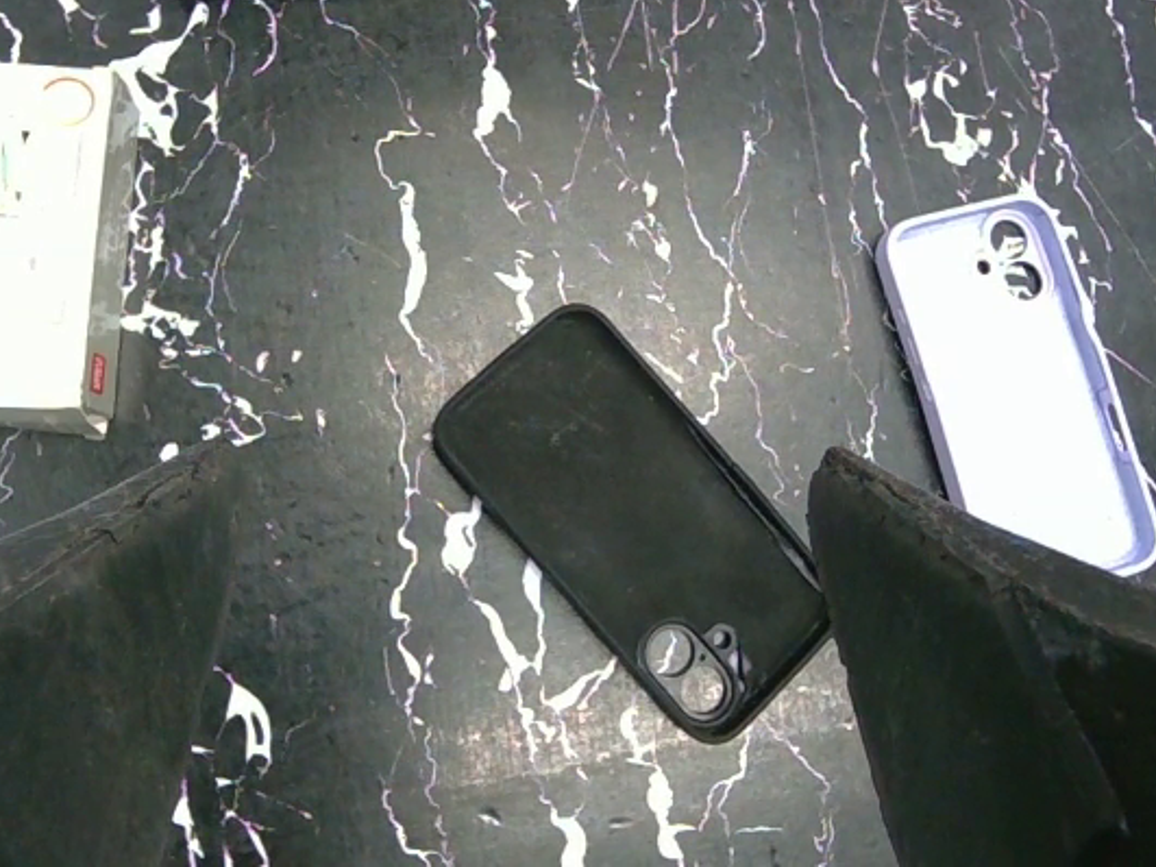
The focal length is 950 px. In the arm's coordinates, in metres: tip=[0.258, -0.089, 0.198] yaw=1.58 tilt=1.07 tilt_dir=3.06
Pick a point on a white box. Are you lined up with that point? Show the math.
White box: pixel (9, 327)
Spot straight below the gripper: (442, 502)
Gap right in the image ≈ -0.134 m
Gap up in the image ≈ 0.049 m
Image right, in the arm's axes = (cos(yaw), sin(yaw)) = (cos(1.58), sin(1.58)) = (-0.009, 1.000)
Image up, in the arm's axes = (-sin(yaw), cos(yaw)) = (-1.000, -0.009)
Move = gap right * image right + gap up * image up = -0.134 * (-0.009, 1.000) + 0.049 * (-1.000, -0.009) = (-0.048, -0.134) m
Target = tip + move = (0.258, -0.089) + (-0.048, -0.134) = (0.210, -0.223) m
Length of the move = sqrt((-0.048)^2 + (-0.134)^2) = 0.142 m
Lined up (within 0.02 m)? 0.142 >= 0.02, so no
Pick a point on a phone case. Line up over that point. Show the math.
Phone case: pixel (989, 306)
Spot straight below the gripper: (442, 502)
Gap right in the image ≈ 0.212 m
Gap up in the image ≈ 0.078 m
Image right, in the arm's axes = (cos(yaw), sin(yaw)) = (cos(1.58), sin(1.58)) = (-0.009, 1.000)
Image up, in the arm's axes = (-sin(yaw), cos(yaw)) = (-1.000, -0.009)
Move = gap right * image right + gap up * image up = 0.212 * (-0.009, 1.000) + 0.078 * (-1.000, -0.009) = (-0.080, 0.211) m
Target = tip + move = (0.258, -0.089) + (-0.080, 0.211) = (0.178, 0.122) m
Length of the move = sqrt((-0.080)^2 + 0.211^2) = 0.226 m
Lined up before moving (within 0.02 m)? 0.226 >= 0.02, so no
